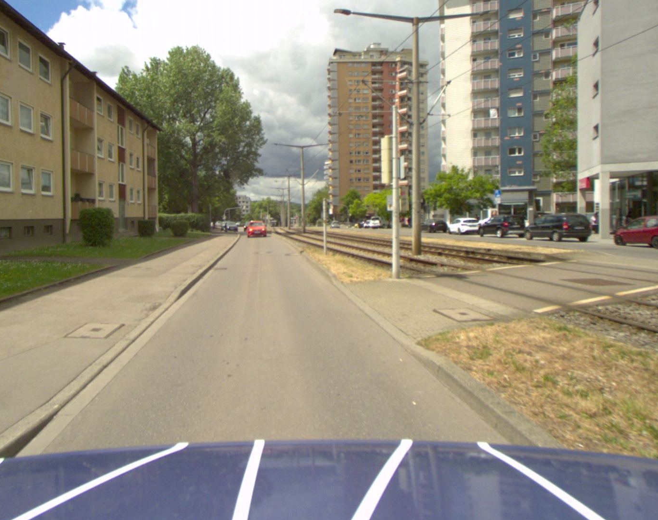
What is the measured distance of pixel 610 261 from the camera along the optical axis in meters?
14.9

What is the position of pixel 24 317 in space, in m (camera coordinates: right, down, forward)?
(-5.09, 0.97, 6.62)

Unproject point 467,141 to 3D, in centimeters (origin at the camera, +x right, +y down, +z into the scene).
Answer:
(1982, -1782, 6776)

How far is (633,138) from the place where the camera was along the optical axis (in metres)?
29.4

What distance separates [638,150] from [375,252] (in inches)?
787

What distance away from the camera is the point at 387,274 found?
37.1 ft

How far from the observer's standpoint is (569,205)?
6517 centimetres

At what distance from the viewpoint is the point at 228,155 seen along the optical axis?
52.5m

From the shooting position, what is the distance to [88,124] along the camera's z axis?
2284 centimetres

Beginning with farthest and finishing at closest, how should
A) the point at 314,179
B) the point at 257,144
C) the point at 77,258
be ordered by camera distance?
the point at 257,144
the point at 314,179
the point at 77,258

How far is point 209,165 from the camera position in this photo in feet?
151

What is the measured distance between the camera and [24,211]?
55.7 feet

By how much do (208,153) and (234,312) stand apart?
4344 cm

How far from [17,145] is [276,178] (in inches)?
1248

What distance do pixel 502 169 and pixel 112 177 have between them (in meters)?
55.1

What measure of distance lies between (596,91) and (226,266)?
29.1 metres

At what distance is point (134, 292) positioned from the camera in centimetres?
910

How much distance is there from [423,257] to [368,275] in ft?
23.6

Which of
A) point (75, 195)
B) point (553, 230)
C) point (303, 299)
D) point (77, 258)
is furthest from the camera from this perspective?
point (553, 230)

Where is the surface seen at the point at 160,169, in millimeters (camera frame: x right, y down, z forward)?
(-18769, -9902, 44992)

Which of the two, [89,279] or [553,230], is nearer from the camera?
[89,279]

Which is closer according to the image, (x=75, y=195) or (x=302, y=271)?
(x=302, y=271)

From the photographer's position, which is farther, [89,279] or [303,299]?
[89,279]
